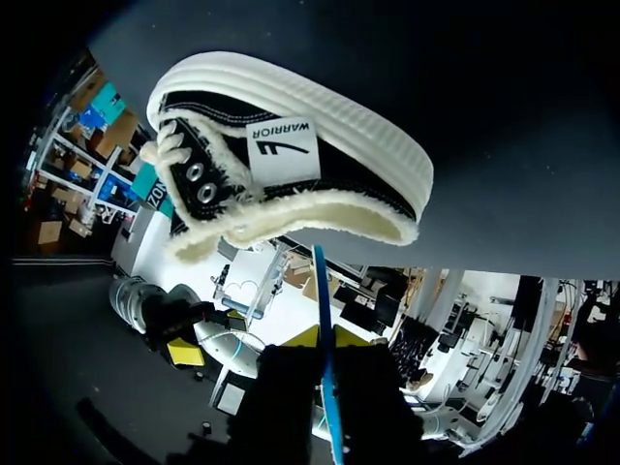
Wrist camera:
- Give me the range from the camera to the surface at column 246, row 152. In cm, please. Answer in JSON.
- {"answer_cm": 9.2}
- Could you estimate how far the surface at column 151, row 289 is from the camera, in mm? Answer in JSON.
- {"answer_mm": 259}
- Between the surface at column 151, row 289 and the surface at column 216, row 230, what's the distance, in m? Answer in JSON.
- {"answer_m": 0.319}
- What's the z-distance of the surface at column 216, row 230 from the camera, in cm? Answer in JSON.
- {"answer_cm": 8.5}
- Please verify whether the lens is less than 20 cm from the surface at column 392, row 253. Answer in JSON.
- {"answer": false}
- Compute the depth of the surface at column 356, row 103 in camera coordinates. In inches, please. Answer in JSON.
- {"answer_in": 3.7}
